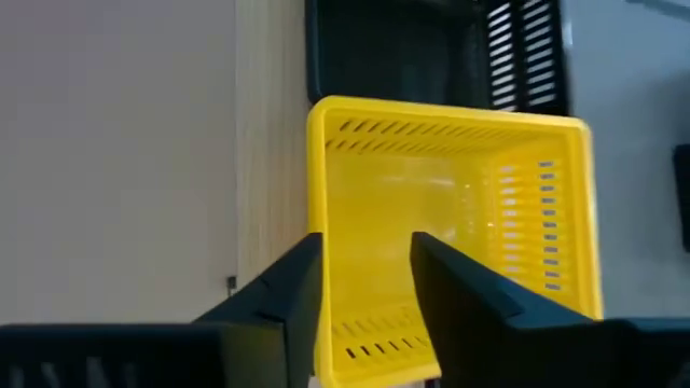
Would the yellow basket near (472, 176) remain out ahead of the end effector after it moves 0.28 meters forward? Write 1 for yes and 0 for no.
0
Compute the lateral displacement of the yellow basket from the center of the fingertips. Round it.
right: 0.07 meters
